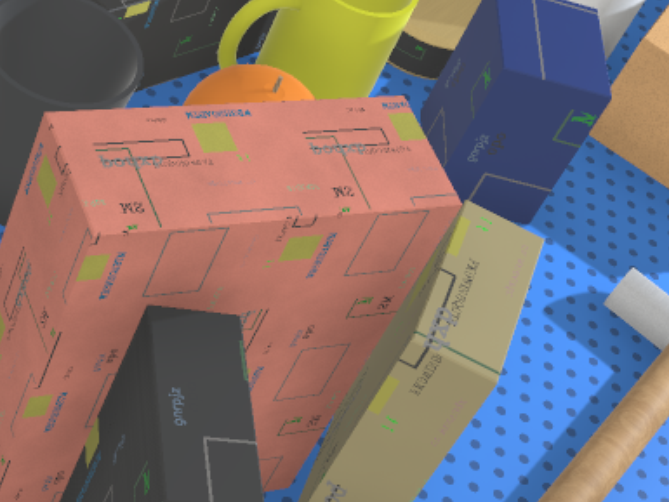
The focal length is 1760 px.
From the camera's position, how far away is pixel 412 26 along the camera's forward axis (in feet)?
3.476

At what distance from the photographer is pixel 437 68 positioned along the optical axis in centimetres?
107.6

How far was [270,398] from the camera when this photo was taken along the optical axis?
0.770m

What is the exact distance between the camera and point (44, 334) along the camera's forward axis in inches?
26.50

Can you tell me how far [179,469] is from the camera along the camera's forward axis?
0.622 m

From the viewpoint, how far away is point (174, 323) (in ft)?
2.179

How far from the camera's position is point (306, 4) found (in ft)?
3.126

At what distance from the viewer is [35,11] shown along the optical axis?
86.5cm

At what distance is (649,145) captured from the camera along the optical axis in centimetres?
109.1

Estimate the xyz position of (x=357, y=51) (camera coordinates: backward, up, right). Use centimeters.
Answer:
(-96.1, 10.9, 1.2)

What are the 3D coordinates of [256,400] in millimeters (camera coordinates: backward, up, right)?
(-766, -65, -34)
